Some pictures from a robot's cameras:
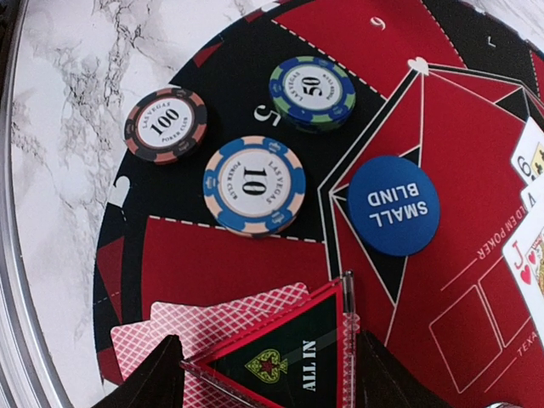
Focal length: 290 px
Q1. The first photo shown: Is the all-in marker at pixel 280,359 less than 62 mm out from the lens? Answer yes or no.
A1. No.

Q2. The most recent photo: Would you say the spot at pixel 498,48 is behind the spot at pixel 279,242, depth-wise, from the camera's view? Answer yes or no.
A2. Yes.

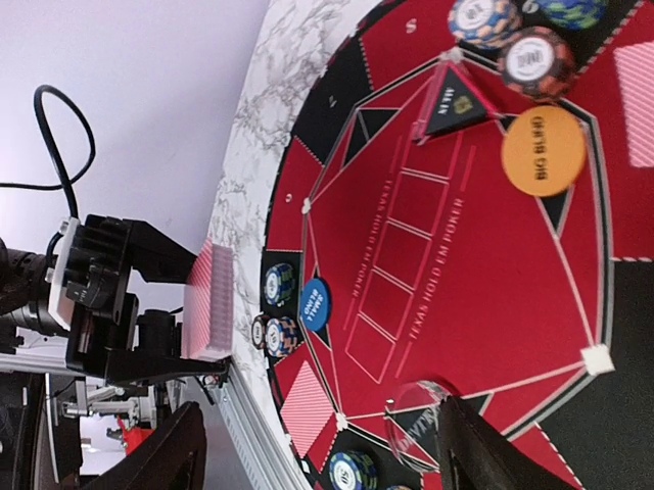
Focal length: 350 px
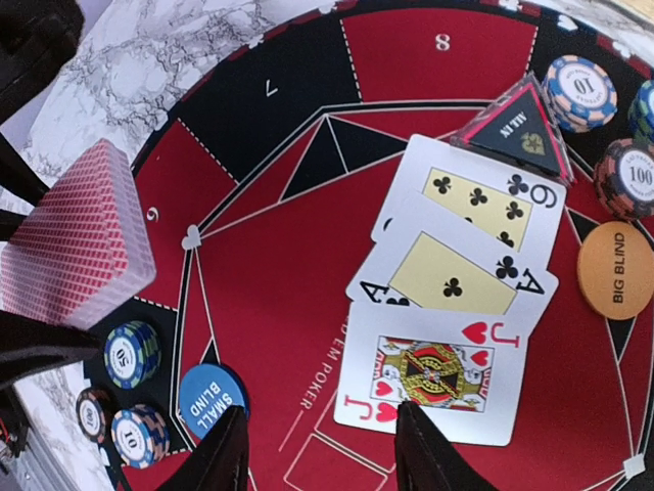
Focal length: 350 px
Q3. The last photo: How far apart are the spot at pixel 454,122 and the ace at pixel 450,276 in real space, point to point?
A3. 84 mm.

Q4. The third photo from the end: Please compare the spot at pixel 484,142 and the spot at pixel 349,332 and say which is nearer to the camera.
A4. The spot at pixel 349,332.

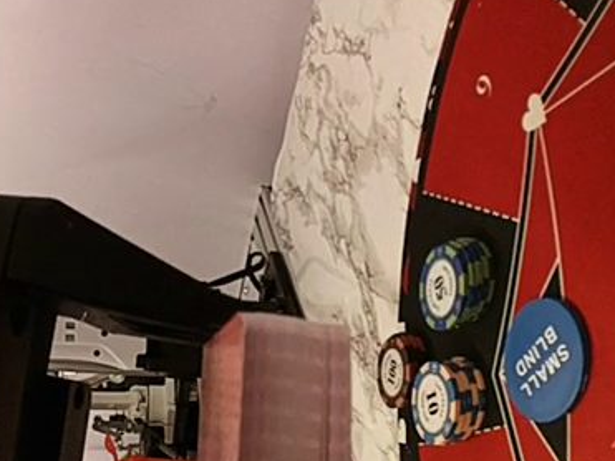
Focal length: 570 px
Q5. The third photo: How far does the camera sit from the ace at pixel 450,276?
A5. 160 mm.

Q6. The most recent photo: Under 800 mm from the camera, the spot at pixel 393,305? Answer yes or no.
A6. Yes.

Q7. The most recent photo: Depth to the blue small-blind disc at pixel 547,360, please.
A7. 204 mm.

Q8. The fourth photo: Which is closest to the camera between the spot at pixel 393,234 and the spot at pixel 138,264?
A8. The spot at pixel 138,264.

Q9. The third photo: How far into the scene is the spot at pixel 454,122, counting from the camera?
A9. 175 mm.

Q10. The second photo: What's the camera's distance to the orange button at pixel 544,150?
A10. 150 mm.

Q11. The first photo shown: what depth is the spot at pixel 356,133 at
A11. 140 mm.

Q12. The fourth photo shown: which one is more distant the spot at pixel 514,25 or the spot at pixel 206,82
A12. The spot at pixel 206,82.

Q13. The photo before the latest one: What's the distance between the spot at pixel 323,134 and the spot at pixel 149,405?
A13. 205 mm.

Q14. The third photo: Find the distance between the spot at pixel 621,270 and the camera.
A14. 128 mm.

